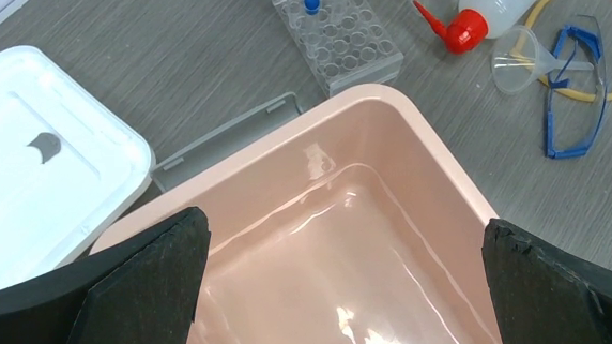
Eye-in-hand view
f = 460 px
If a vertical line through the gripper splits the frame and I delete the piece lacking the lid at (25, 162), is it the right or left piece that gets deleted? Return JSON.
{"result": "right"}
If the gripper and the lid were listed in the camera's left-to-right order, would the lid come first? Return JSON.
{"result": "yes"}
